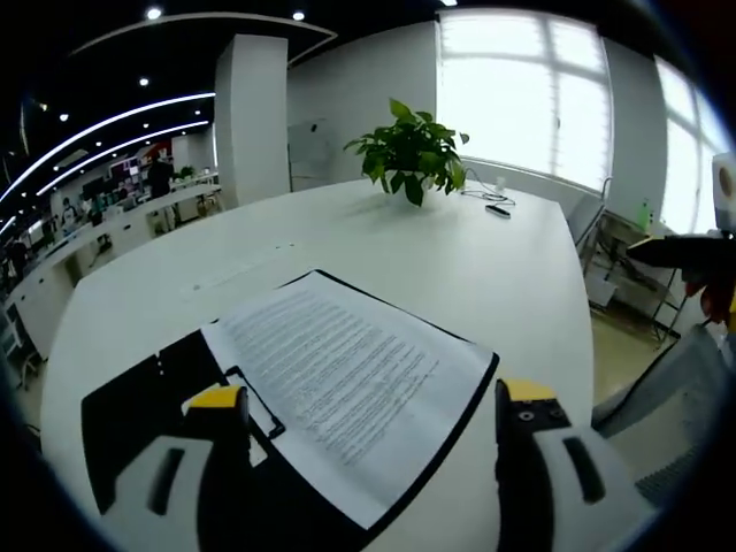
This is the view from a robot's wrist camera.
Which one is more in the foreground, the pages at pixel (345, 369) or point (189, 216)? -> the pages at pixel (345, 369)
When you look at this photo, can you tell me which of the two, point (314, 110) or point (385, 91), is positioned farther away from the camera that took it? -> point (314, 110)
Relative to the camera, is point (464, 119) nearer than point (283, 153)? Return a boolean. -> true
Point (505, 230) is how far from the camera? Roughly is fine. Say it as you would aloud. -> sixty-four centimetres
